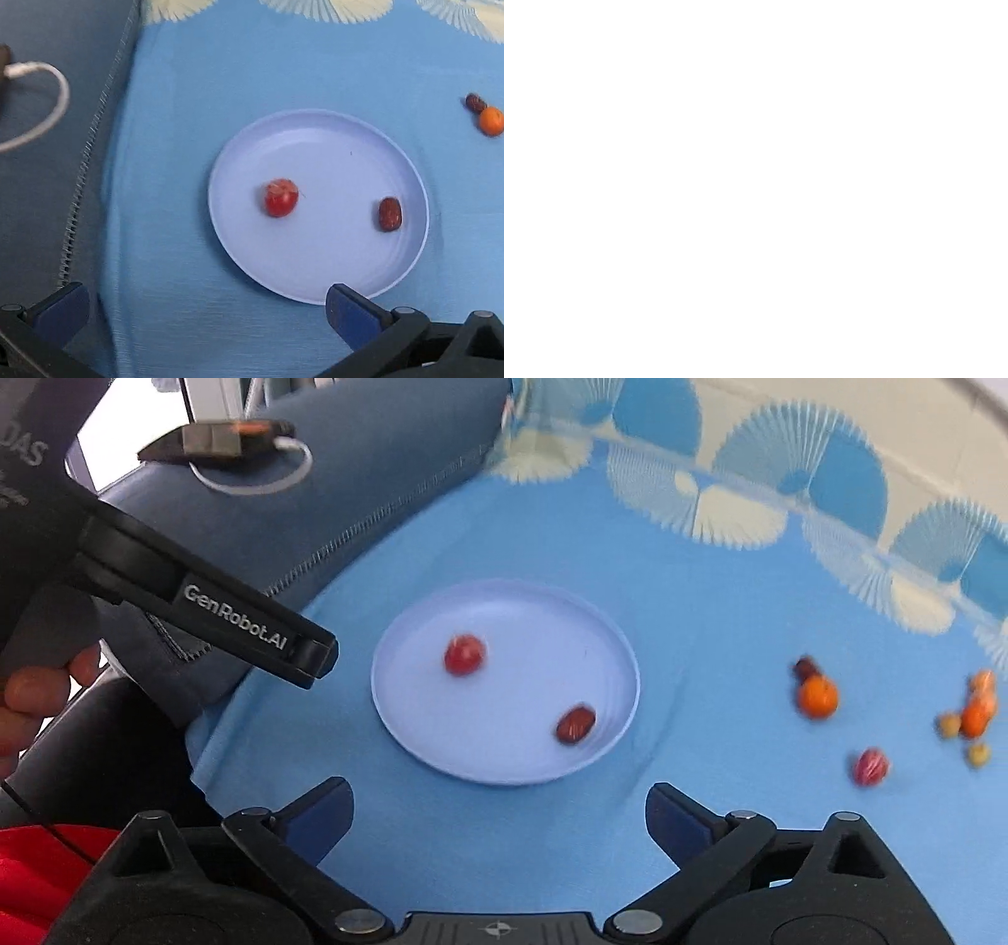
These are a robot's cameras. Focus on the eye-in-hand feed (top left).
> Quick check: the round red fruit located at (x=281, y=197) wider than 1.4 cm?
yes
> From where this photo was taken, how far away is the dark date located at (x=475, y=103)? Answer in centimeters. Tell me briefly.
Looks like 36.8 cm.
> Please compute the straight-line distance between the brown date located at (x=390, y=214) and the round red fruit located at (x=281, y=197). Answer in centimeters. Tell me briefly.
Roughly 10.2 cm.
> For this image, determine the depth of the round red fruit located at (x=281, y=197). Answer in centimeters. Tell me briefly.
Approximately 31.0 cm.
